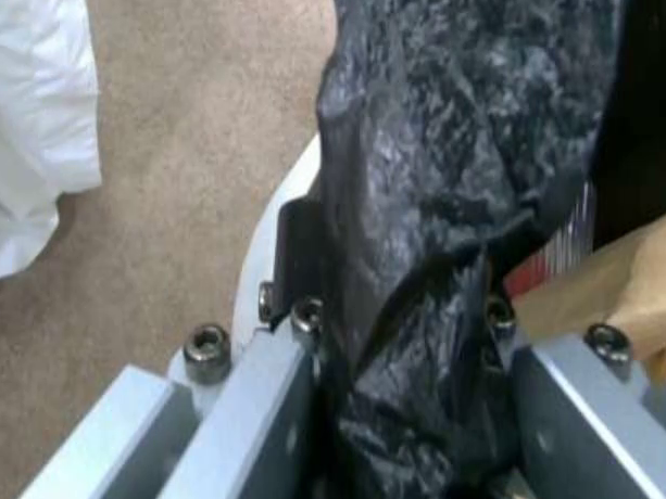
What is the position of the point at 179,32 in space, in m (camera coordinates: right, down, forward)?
(-0.200, -0.214, 0.680)

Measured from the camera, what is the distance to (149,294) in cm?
51.5

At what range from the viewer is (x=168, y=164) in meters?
0.58

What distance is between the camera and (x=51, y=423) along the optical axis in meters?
0.44

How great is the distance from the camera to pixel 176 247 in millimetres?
545

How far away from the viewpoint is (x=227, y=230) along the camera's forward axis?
0.57 metres

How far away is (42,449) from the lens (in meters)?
0.43

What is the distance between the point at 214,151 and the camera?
0.61 metres

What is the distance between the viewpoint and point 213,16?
0.71m

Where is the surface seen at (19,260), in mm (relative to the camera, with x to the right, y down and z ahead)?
(-269, 7, 452)

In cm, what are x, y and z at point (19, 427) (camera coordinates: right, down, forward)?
(-25.3, 10.8, 43.2)

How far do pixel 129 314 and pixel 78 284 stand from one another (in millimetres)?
52

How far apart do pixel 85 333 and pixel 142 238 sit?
0.09m

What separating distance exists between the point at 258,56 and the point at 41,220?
338 millimetres

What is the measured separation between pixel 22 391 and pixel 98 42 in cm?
33.5

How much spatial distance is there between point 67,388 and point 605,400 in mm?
464

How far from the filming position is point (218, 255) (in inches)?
21.90

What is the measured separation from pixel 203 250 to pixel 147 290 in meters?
0.07
